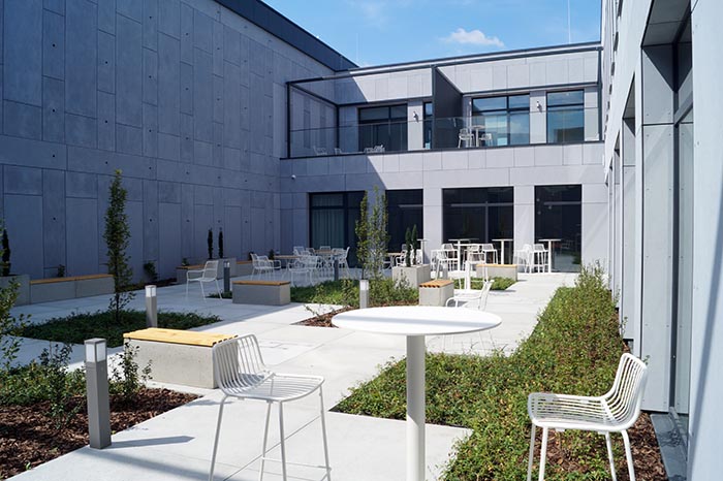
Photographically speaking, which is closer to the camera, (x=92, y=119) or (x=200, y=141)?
(x=92, y=119)

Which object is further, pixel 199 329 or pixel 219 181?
pixel 219 181

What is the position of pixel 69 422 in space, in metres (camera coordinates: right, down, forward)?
(-2.56, 1.60, 5.07)

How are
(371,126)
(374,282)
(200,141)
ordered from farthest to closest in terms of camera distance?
(371,126) → (200,141) → (374,282)

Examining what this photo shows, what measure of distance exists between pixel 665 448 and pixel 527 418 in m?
0.97

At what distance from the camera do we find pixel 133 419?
5.21 metres

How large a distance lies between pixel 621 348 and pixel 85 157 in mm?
13781

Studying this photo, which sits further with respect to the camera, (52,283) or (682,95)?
(52,283)

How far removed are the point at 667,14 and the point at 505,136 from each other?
17.5m

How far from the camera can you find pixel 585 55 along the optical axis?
23953 mm

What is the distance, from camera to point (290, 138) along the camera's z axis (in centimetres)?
2497

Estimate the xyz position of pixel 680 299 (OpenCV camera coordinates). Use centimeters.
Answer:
(261, 49, 474)

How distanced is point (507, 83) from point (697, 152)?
79.0 ft

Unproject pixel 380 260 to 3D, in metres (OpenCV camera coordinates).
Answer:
(0.42, 0.44, 12.64)

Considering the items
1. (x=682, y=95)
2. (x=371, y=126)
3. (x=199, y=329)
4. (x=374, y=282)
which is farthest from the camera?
(x=371, y=126)

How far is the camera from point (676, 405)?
4.64m

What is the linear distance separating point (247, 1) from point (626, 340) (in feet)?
64.9

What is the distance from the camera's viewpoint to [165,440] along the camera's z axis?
4688 millimetres

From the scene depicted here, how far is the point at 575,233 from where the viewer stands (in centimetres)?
2089

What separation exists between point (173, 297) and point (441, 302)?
6.74m

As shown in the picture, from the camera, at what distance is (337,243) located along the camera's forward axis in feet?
79.5

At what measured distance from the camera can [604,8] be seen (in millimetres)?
16547

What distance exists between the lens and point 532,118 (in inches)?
826
